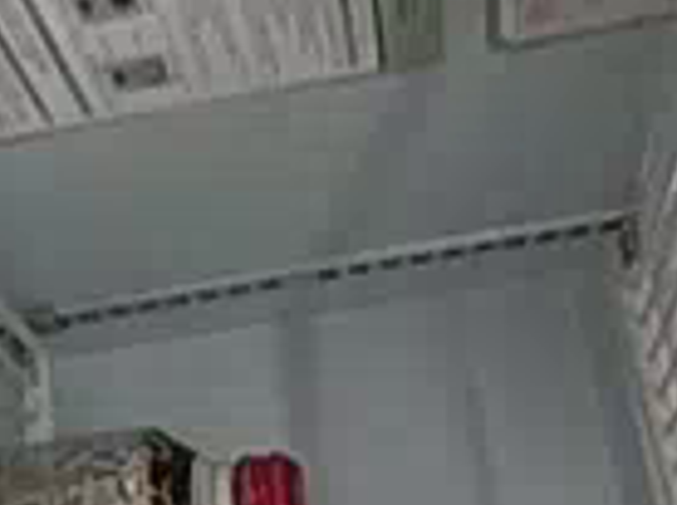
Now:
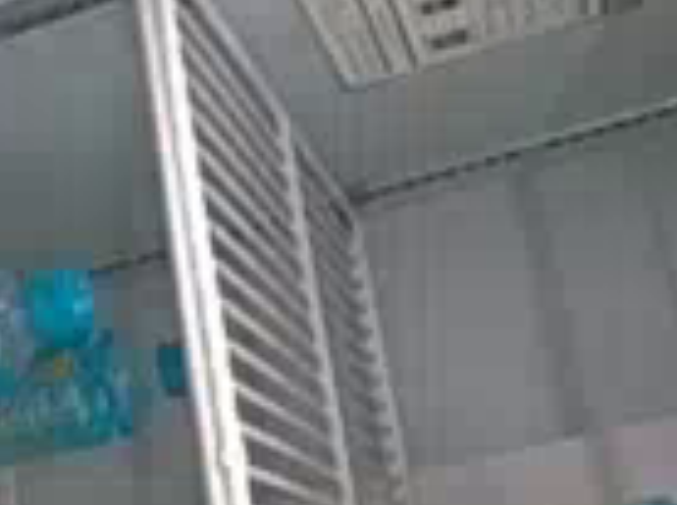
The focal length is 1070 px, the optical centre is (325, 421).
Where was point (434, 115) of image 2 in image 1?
[138, 205]
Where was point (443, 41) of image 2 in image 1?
[127, 76]
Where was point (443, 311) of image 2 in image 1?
hidden
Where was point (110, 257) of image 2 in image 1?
out of view
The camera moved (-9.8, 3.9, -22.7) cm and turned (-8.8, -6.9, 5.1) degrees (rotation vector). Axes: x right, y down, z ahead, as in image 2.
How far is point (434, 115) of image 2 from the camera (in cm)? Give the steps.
In image 1: (138, 205)
Lens distortion: small
Corrected for the turn = (138, 205) rotated by (8.8, 6.9, -5.1) degrees = (237, 44)
Shift in x = 237 − 434 = -197 px
Pixels from centre = 237 − 325 = -88 px
Depth = (focal length × move right − pixels from centre × move ahead) / shift = (1070 × (-9.8) − (-88) × (-22.7)) / (-197) = (-10486 − 1997.6) / (-197) = -12483.6 / (-197) = 63.4 cm
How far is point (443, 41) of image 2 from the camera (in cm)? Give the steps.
In image 1: (127, 76)
Lens distortion: small
Corrected for the turn = (127, 76) rotated by (8.8, 6.9, -5.1) degrees = (211, -94)
Shift in x = 211 − 443 = -232 px
Pixels from centre = 211 − 325 = -114 px
Depth = (focal length × move right − pixels from centre × move ahead) / shift = (1070 × (-9.8) − (-114) × (-22.7)) / (-232) = (-10486 − 2587.8) / (-232) = -13073.8 / (-232) = 56.4 cm
